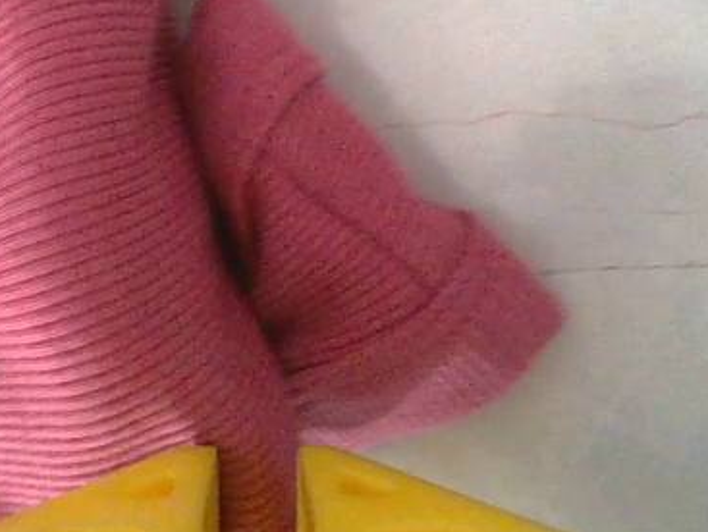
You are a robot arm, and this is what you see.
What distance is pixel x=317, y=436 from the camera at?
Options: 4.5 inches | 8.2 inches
4.5 inches
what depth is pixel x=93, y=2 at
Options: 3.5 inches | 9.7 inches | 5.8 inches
3.5 inches
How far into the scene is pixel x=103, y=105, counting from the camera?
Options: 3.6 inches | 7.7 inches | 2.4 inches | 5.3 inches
3.6 inches
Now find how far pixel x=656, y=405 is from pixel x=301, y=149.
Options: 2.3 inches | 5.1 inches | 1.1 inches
2.3 inches
